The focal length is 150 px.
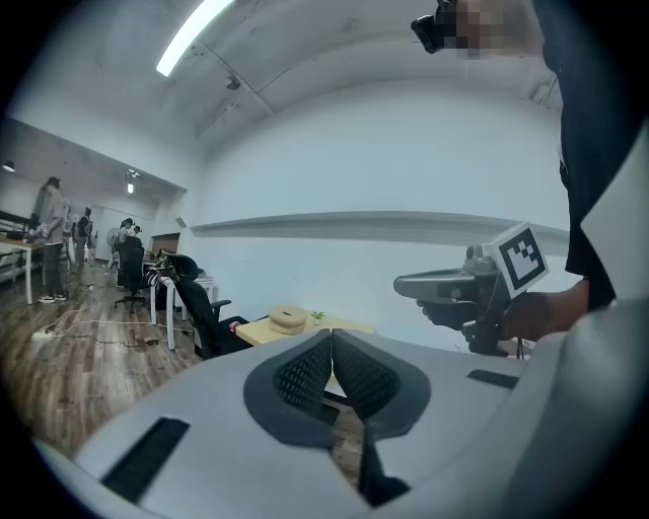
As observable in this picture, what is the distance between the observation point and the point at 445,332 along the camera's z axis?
2.649ft

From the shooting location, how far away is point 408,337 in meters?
0.898

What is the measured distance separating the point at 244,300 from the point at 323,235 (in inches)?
42.35

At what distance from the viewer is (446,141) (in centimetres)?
75.2

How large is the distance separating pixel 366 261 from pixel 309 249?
46.8 centimetres

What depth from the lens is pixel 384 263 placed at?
3.339 feet

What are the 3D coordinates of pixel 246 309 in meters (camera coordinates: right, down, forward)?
(-0.827, 0.538, 1.442)

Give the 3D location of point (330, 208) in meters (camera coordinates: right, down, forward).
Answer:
(0.024, -0.347, 1.038)

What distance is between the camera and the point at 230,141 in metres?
1.926

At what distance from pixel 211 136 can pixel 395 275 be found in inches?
136.49

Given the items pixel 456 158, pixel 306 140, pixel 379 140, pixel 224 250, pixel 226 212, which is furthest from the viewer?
pixel 224 250

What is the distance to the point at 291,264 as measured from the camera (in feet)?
4.255

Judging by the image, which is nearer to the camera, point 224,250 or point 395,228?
point 395,228

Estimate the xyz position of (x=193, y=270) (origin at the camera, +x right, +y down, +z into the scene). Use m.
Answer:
(-0.708, 0.065, 0.661)

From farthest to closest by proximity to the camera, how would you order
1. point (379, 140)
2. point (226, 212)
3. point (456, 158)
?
point (226, 212)
point (379, 140)
point (456, 158)

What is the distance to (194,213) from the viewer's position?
2.008 meters

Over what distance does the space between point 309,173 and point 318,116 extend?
772 mm

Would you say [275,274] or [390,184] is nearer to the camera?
[390,184]

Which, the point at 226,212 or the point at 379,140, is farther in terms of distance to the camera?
the point at 226,212

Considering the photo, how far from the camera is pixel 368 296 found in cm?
103.1

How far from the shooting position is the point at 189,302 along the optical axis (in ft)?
2.447

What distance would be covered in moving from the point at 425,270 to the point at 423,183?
0.556 meters

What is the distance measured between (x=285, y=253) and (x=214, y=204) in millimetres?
1388
